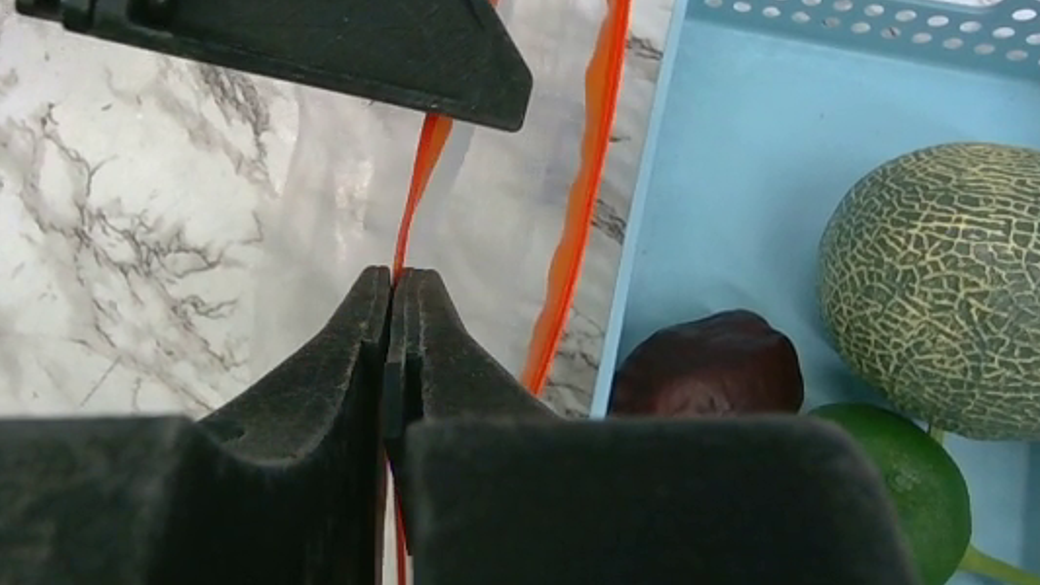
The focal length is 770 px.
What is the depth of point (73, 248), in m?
0.425
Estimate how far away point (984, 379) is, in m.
0.264
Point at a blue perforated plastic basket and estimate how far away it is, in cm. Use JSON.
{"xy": [800, 80], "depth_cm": 40.3}
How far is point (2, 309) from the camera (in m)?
0.420
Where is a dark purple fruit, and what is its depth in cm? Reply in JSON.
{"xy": [726, 363], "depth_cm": 30.5}
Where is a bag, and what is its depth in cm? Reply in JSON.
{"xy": [387, 184], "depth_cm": 41.6}
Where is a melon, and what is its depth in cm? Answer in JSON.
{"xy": [939, 242], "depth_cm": 26.9}
